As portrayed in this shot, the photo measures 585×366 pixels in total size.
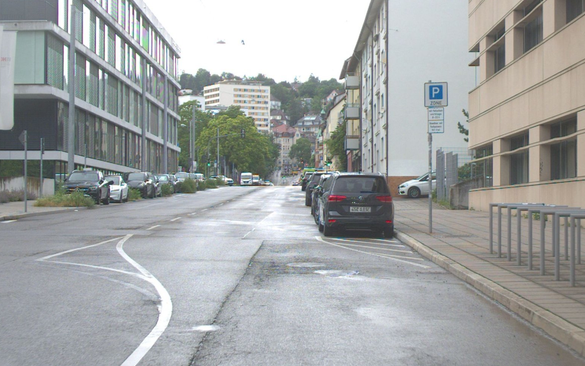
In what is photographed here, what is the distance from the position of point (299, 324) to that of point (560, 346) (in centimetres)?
264

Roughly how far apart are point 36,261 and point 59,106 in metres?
56.8

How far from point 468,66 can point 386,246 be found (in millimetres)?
50264

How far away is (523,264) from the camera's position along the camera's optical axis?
20445 millimetres

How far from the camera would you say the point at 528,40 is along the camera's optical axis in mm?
44148

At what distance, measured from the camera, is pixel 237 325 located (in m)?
13.0

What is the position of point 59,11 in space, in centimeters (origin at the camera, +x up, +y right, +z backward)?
(980, -1342, -7469)

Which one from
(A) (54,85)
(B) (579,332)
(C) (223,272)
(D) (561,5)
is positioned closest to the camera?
(B) (579,332)

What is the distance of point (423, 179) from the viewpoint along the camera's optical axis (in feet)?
245

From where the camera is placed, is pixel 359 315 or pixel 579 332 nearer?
pixel 579 332

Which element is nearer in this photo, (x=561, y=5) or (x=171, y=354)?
(x=171, y=354)

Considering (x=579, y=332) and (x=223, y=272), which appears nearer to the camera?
(x=579, y=332)

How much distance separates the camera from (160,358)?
10732 mm

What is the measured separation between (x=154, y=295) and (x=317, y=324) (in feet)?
11.2

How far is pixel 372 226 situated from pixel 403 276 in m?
12.9

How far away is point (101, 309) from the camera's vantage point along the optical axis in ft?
47.1

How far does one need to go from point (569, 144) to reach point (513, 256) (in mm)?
17798

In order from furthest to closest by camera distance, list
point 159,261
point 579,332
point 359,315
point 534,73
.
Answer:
point 534,73 > point 159,261 > point 359,315 > point 579,332

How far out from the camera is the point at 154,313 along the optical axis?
558 inches

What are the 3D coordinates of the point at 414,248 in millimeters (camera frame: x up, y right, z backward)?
(-1370, 2582, -27361)

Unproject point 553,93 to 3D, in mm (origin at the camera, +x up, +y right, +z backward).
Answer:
(2678, 7890, -39084)

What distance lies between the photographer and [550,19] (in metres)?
42.9

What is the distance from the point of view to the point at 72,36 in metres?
77.2
